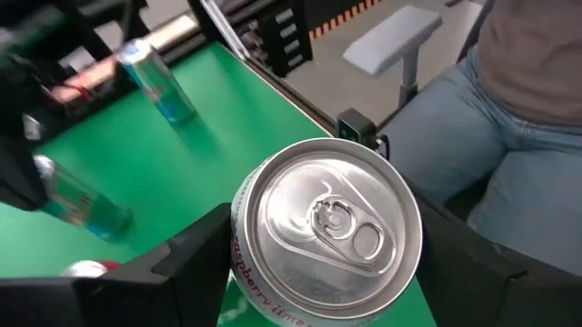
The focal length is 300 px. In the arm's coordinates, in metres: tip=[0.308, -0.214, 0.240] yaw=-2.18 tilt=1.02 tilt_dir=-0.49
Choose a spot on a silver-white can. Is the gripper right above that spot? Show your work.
Silver-white can: at (328, 226)
Where the gripper would land: (320, 217)
Offset right in the picture ≈ 0.004 m
Offset up in the picture ≈ -0.014 m
Picture right, in the arm's axes = (cos(yaw), sin(yaw)) = (cos(-2.18), sin(-2.18)) = (-0.572, -0.820)
Picture up, in the arm's axes = (-sin(yaw), cos(yaw)) = (0.820, -0.572)
Move = offset right * picture right + offset up * picture up = 0.004 * (-0.572, -0.820) + (-0.014) * (0.820, -0.572) = (-0.014, 0.005) m
Goal = tip + move = (0.308, -0.214) + (-0.014, 0.005) = (0.294, -0.209) m
Length of the move = sqrt((-0.014)^2 + 0.005^2) = 0.015 m
Lined up (within 0.02 m)? 0.015 < 0.02, so yes
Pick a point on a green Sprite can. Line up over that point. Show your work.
Green Sprite can: at (140, 60)
Where the gripper would land: (320, 217)
Offset right in the picture ≈ -0.246 m
Offset up in the picture ≈ 0.315 m
Picture right, in the arm's axes = (cos(yaw), sin(yaw)) = (cos(-2.18), sin(-2.18)) = (-0.572, -0.820)
Picture up, in the arm's axes = (-sin(yaw), cos(yaw)) = (0.820, -0.572)
Move = offset right * picture right + offset up * picture up = -0.246 * (-0.572, -0.820) + 0.315 * (0.820, -0.572) = (0.399, 0.022) m
Goal = tip + move = (0.308, -0.214) + (0.399, 0.022) = (0.707, -0.192) m
Length of the move = sqrt(0.399^2 + 0.022^2) = 0.400 m
Lined up to begin with (within 0.02 m)? 0.400 >= 0.02, so no
